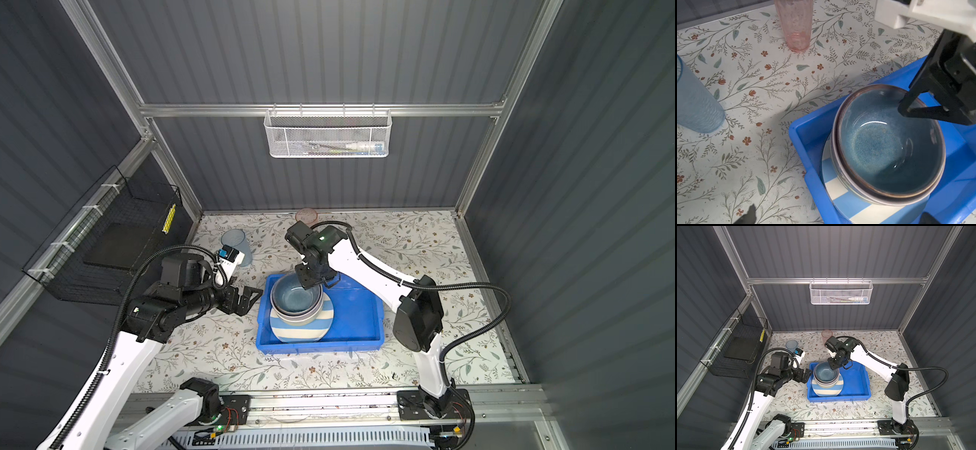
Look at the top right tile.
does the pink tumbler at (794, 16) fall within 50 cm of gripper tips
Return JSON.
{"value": true}

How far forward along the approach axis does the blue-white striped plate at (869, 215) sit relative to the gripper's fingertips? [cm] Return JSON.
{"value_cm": 12.4}

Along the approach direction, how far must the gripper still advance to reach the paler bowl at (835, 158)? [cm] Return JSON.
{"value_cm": 10.4}

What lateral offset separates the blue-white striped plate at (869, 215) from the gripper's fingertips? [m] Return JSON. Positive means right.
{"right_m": 0.060}

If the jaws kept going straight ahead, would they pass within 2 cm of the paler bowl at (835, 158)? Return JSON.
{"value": false}

